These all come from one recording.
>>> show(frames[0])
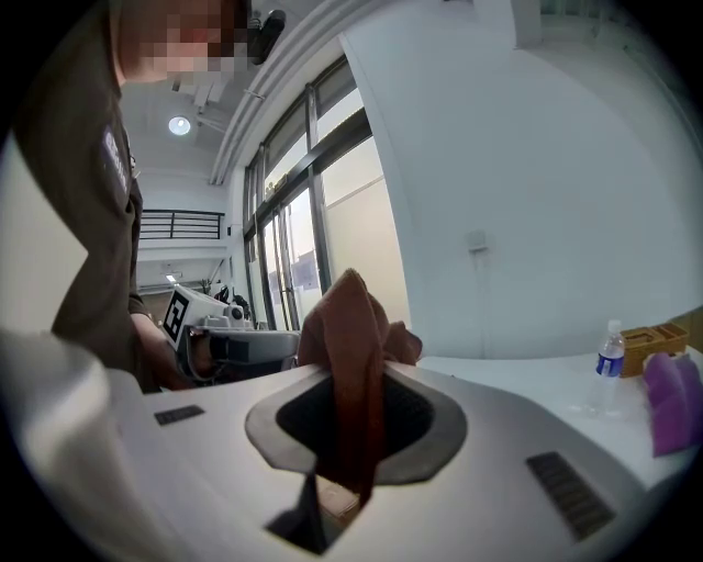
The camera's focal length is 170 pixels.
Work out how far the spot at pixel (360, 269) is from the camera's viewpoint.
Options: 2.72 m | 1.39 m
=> 1.39 m
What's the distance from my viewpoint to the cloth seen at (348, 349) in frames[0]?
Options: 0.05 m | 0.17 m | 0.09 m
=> 0.09 m
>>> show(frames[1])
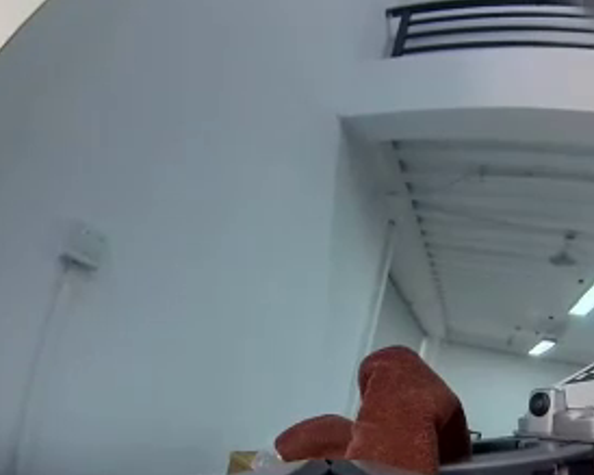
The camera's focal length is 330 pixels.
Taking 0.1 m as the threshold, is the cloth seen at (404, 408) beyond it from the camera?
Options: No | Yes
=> Yes
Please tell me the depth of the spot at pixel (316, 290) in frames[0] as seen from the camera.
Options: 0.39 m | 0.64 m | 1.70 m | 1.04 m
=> 1.70 m
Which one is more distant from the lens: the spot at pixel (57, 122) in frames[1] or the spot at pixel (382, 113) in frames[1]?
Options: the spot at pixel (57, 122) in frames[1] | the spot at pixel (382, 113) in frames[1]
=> the spot at pixel (382, 113) in frames[1]
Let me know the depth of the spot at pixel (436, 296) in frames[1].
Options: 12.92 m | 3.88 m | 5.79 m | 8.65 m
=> 3.88 m
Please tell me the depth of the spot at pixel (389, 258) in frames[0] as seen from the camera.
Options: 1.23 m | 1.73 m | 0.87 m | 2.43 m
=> 1.23 m
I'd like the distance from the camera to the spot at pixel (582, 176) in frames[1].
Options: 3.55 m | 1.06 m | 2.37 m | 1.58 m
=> 1.58 m
